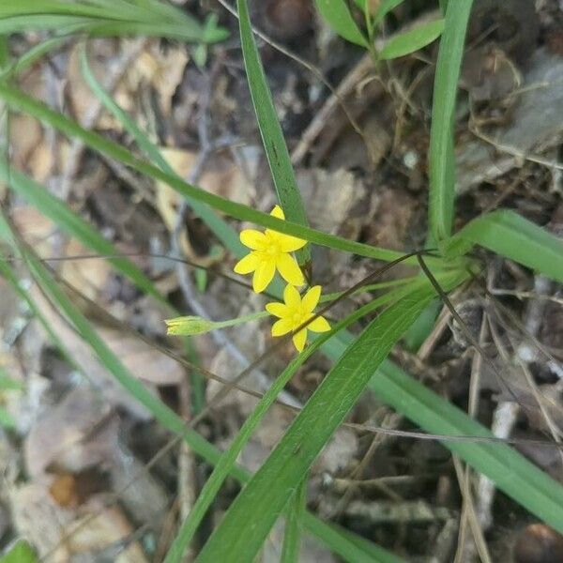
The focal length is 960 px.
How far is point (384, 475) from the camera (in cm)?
32.3
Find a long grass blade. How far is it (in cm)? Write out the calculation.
Position in the image: (307, 442)
Edge pixels: (205, 562), (427, 284)
Size in the image = √((427 − 205)² + (562 − 284)²) = 356 px
Physical size ≈ 8.4 cm
Distance from the camera = focal length × physical size / size in the image = 960 × 8.4 / 356 = 22.7 cm
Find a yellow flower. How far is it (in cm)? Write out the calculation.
Position in the image: (270, 255)
Edge pixels: (267, 285), (272, 209)
Size in the image = √((272 − 267)² + (285 − 209)²) = 76 px
Physical size ≈ 1.9 cm
Distance from the camera = focal length × physical size / size in the image = 960 × 1.9 / 76 = 24.0 cm
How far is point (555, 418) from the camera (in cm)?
28.3
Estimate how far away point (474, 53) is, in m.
0.298
